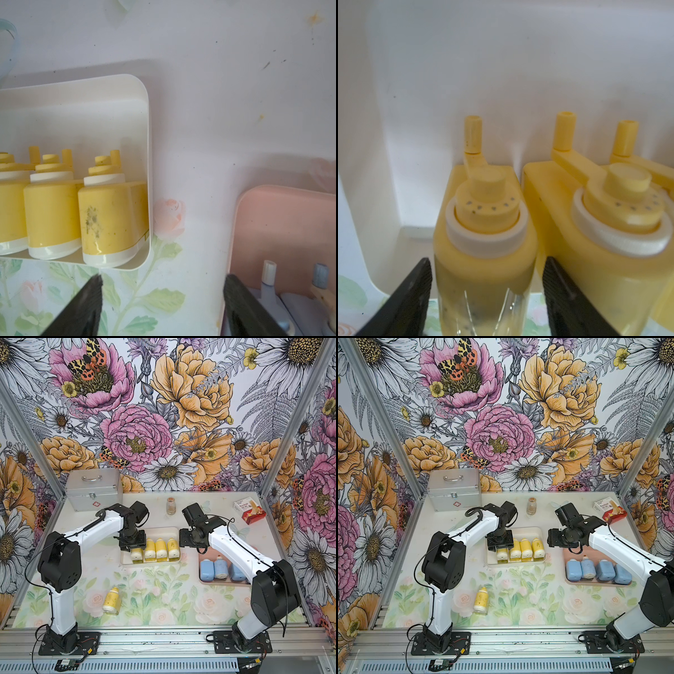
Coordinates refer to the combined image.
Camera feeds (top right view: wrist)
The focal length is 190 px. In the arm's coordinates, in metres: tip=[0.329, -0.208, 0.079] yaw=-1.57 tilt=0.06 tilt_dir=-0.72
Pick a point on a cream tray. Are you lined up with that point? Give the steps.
Cream tray: at (517, 73)
Going straight down, the gripper lands at: (489, 269)
Gap right in the picture ≈ 0.021 m
Gap up in the picture ≈ 0.085 m
Picture right, in the arm's axes = (cos(yaw), sin(yaw)) = (cos(-1.57), sin(-1.57)) = (0.001, -1.000)
Picture up, in the arm's axes = (-sin(yaw), cos(yaw)) = (1.000, 0.001)
Move = gap right × picture right + gap up × picture up = 0.021 × (0.001, -1.000) + 0.085 × (1.000, 0.001) = (0.085, -0.021) m
Target = tip + move = (0.329, -0.208) + (0.085, -0.021) = (0.414, -0.229) m
Distance to move = √(0.085² + (-0.021)²) = 0.088 m
Lined up (within 0.02 m)? 0.088 ≥ 0.02, so no
